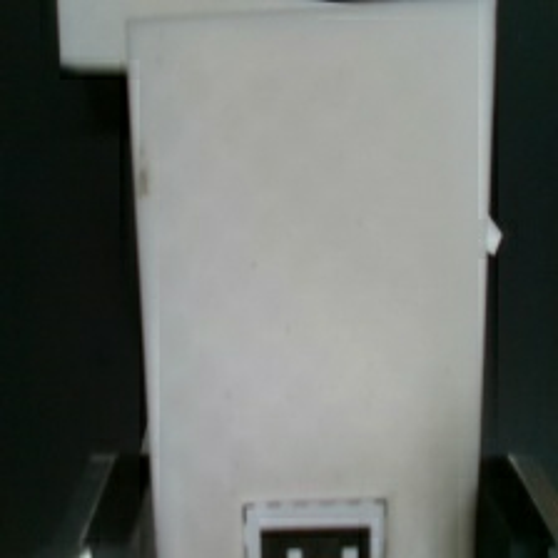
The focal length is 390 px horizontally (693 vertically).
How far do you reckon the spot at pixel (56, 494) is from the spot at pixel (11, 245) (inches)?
The distance is about 3.3 in.
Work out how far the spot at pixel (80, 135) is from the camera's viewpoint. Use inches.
The spot at pixel (80, 135) sits about 8.5 in away.
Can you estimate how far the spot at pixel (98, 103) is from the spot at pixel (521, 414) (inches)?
11.6 in
